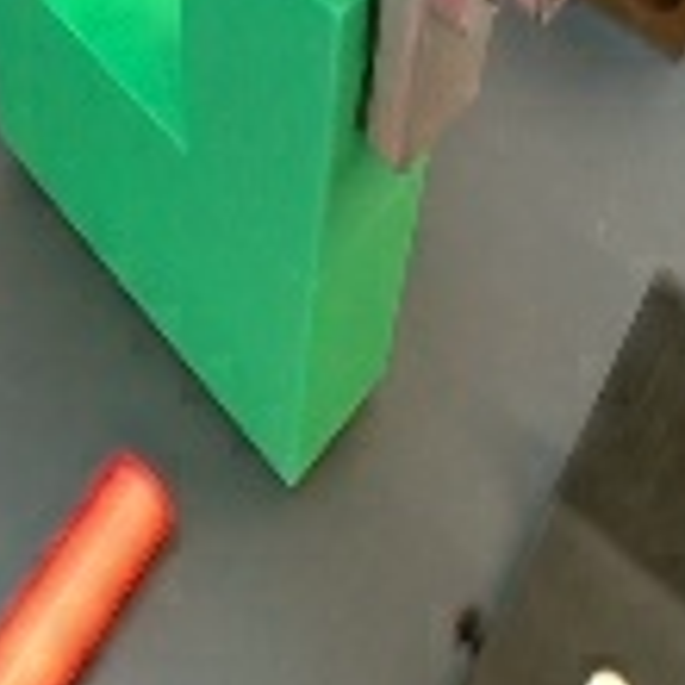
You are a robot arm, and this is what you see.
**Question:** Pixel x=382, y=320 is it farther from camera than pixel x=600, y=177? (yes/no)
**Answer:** No

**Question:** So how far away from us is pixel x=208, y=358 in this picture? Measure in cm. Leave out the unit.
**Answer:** 20.7

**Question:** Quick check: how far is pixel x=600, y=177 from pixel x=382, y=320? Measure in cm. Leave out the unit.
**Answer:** 7.9

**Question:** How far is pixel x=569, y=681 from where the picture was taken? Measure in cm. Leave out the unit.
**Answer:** 19.3

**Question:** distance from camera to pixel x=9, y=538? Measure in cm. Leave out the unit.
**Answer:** 19.7

